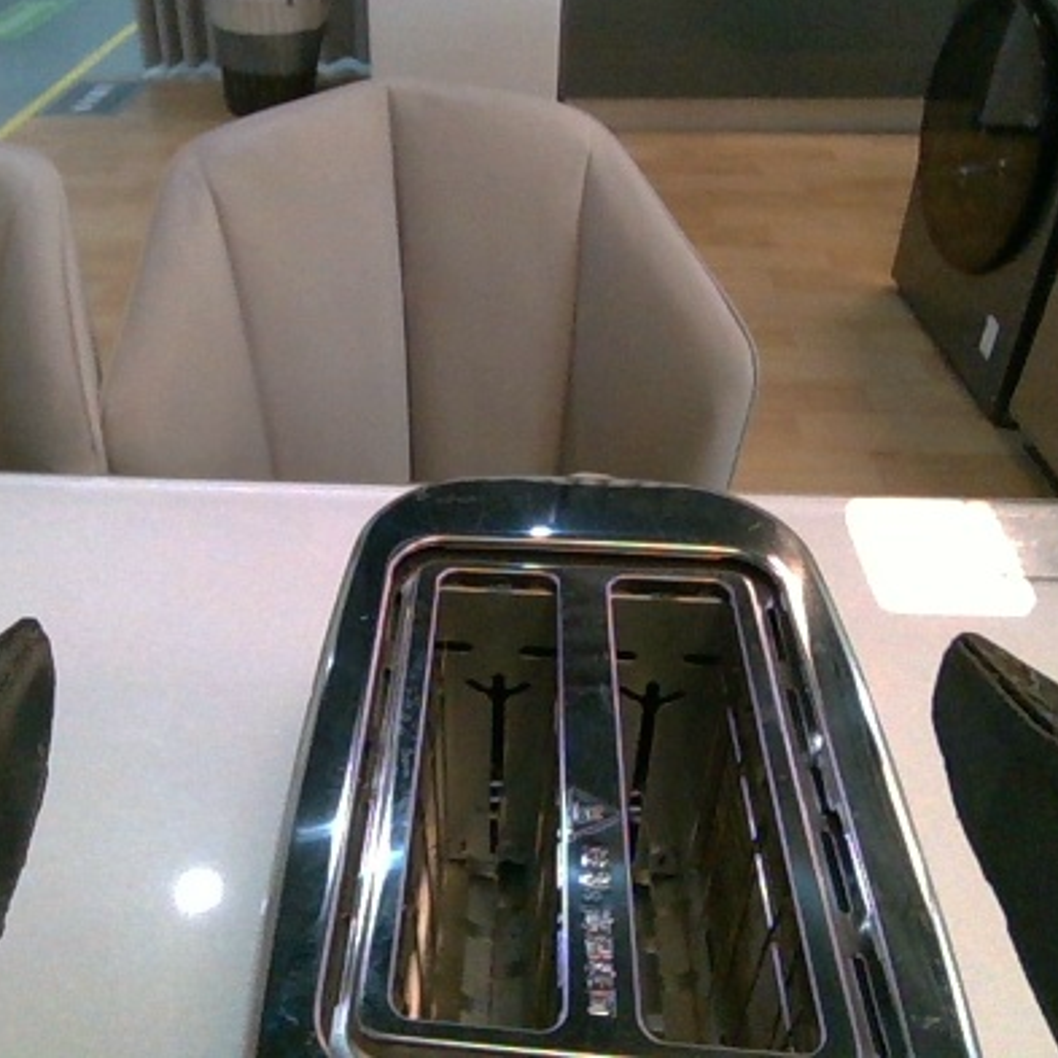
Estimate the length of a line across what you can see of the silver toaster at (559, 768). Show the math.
Physical size ≈ 15.2 cm
Endpoints: (300, 768), (892, 768)
Size in pixels = 892 − 300 = 592 px
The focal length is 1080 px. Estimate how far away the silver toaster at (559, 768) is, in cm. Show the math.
Distance from the camera = focal length × physical size / size in pixels = 1080 × 15.2 / 592 = 27.7 cm
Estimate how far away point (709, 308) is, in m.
0.816
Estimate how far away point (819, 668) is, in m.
0.301
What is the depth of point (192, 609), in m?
0.615
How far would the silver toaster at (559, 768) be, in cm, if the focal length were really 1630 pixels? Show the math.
Distance from the camera = focal length × physical size / size in pixels = 1630 × 15.2 / 592 = 41.9 cm
